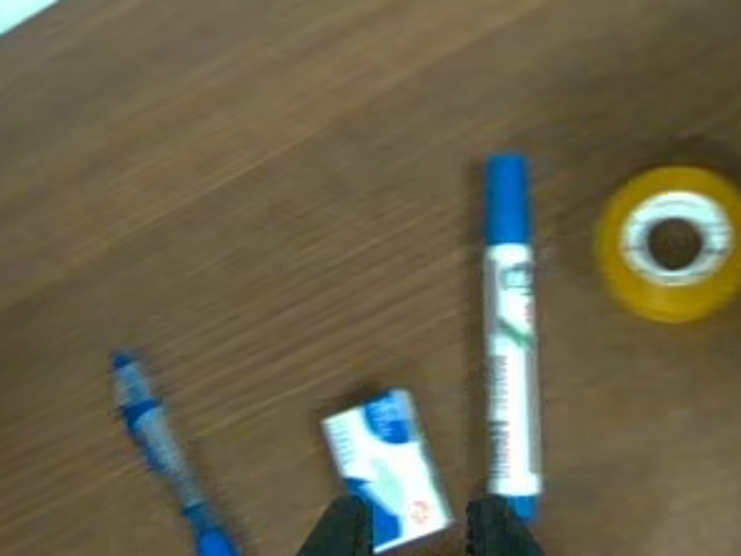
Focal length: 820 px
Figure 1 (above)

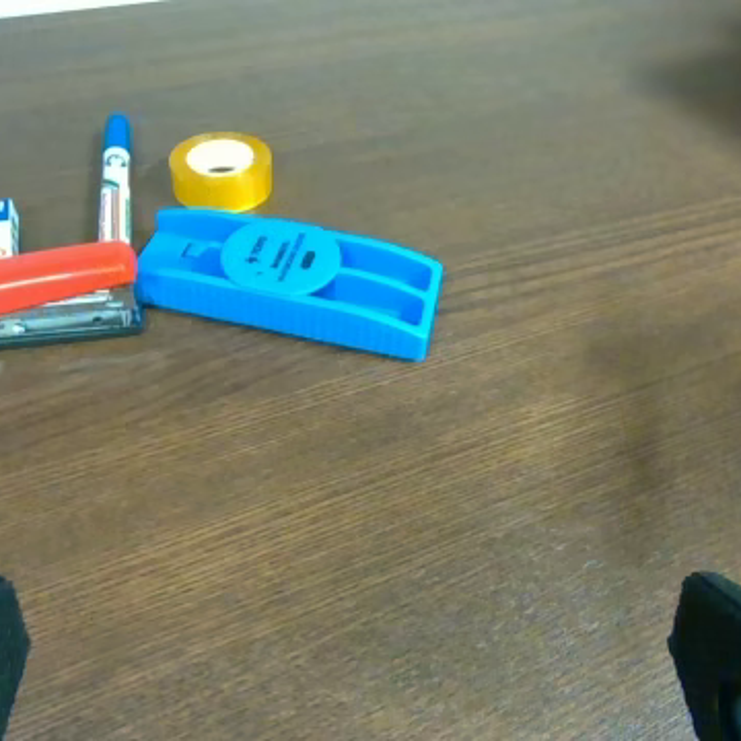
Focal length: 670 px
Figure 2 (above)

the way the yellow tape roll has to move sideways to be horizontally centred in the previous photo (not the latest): left.
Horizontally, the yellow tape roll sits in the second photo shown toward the left.
